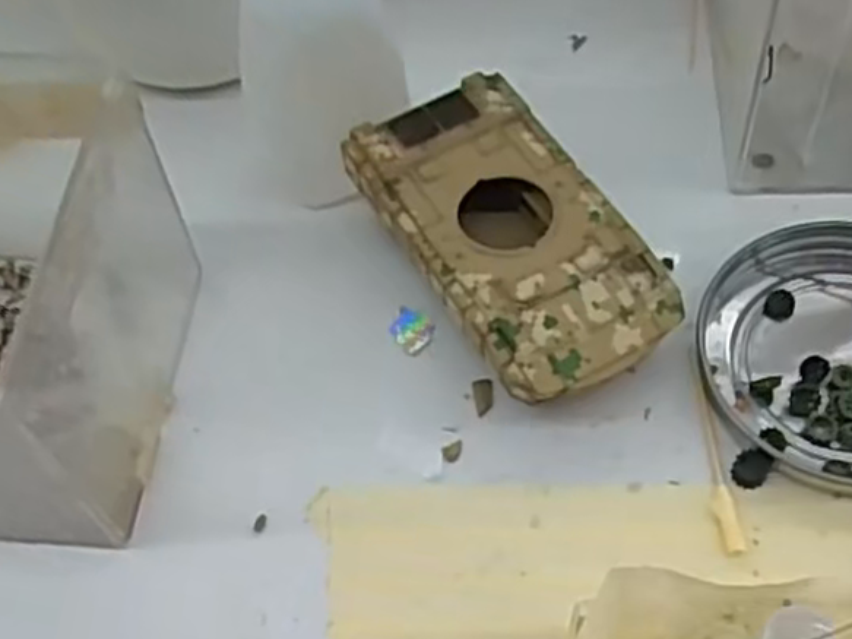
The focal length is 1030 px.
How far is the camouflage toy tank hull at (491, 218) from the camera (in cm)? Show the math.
Edges: (420, 104), (620, 373)
Real span ~ 8.9 cm
Span in the image = sqrt((620 - 420)**2 + (373 - 104)**2) = 335 px
Distance = focal length * real span / span in the image = 1030 * 8.9 / 335 = 27.4 cm
